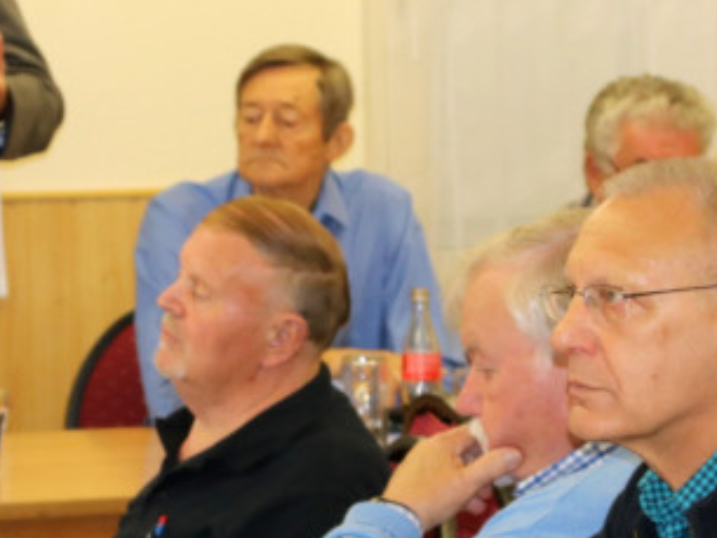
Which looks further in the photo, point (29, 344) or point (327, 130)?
point (29, 344)

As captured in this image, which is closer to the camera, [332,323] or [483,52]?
[332,323]

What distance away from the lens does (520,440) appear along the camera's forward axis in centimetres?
295

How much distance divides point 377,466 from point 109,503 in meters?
0.96

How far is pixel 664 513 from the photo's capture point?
2.37 meters

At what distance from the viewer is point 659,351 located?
2.44 meters

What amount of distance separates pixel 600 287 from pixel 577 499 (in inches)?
13.5

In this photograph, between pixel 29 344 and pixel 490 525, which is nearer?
pixel 490 525

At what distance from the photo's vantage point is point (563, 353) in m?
2.58

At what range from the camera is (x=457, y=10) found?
22.2 ft

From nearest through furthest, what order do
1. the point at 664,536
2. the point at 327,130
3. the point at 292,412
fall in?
the point at 664,536
the point at 292,412
the point at 327,130

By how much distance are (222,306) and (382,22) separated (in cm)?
344

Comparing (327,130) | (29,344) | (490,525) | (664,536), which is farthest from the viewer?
(29,344)

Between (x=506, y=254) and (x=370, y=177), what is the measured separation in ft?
8.13

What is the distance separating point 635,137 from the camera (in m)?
5.38

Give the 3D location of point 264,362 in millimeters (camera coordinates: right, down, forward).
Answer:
(-148, 149, 3397)

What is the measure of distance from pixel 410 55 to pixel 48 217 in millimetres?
1230

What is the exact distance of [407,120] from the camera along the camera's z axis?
22.1 ft

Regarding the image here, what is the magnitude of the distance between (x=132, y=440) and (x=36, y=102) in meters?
0.82

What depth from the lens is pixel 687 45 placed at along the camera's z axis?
690cm

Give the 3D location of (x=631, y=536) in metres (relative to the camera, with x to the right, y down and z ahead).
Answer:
(0.31, 0.30, 2.40)

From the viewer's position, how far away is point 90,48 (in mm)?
6557

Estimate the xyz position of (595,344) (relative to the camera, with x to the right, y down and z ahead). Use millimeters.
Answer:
(279, 88, 2500)
